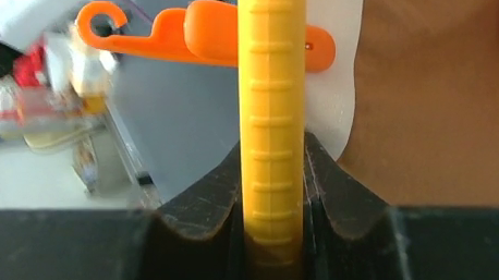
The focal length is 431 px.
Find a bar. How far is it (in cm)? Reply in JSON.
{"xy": [273, 36], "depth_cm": 6.5}
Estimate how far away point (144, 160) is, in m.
0.852
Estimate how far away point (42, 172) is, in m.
2.632
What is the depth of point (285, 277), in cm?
7.7
